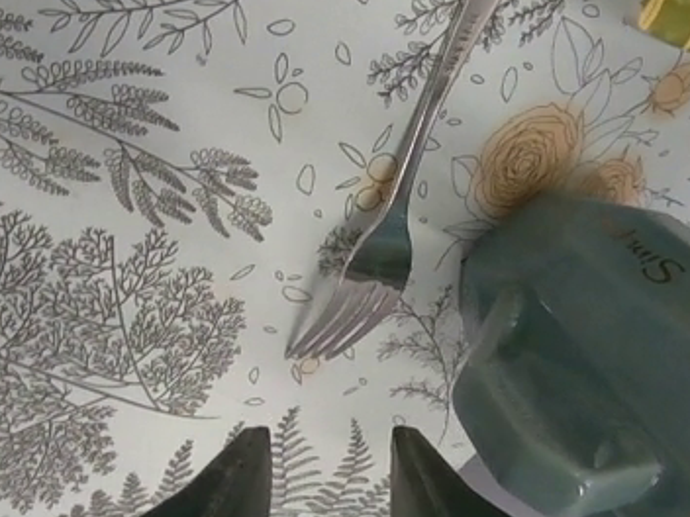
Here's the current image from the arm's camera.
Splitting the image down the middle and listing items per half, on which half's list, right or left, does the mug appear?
Right
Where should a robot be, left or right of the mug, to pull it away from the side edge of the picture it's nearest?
Left
